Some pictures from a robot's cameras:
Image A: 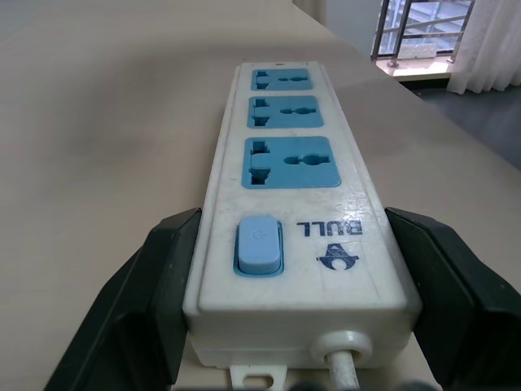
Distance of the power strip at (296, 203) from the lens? 3.9 inches
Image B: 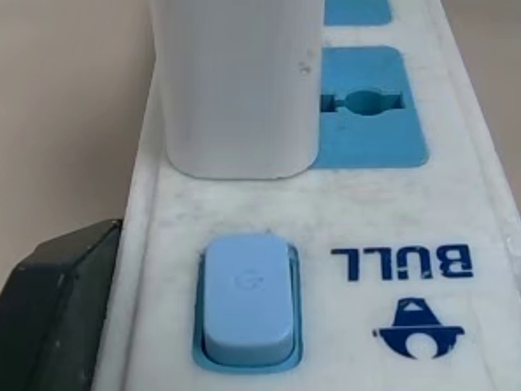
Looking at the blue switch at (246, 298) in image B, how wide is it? 0.5 inches
